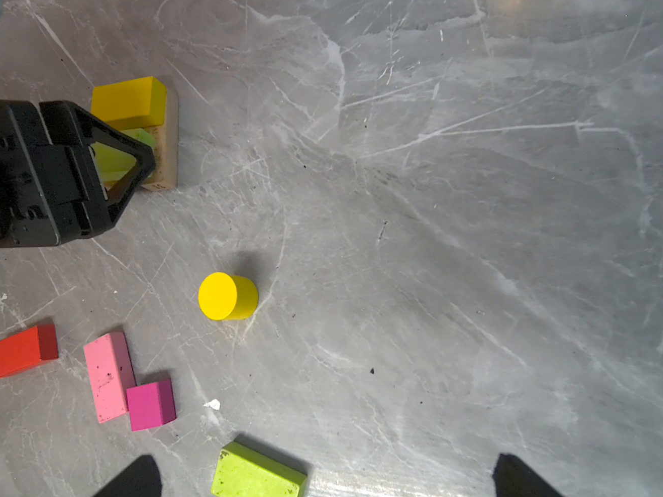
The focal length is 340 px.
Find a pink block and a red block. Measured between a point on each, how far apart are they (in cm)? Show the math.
Pink block: pixel (106, 354), depth ≈ 26.8 cm
Red block: pixel (25, 349), depth ≈ 29.3 cm
Gap across the image ≈ 8.6 cm
Depth gap = 29.3 - 26.8 = 2.5 cm
Total distance = √(gap across the image² + depth gap²) = √(8.6² + 2.5²) = 9.0 cm
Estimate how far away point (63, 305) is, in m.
0.306
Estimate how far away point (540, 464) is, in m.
0.192
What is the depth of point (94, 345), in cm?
27.2
